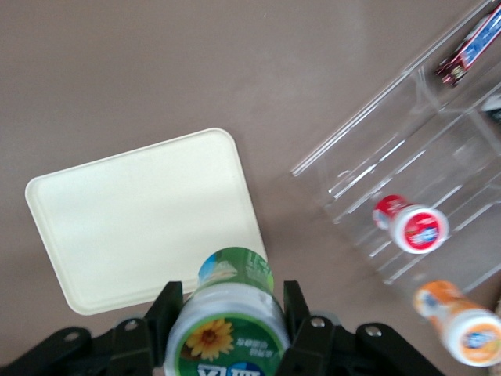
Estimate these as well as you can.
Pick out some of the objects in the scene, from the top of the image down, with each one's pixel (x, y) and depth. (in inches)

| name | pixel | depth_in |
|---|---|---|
| clear plastic tray | [423, 139] | 19.1 |
| white rectangular tray | [113, 230] | 21.2 |
| orange gum bottle | [471, 333] | 12.9 |

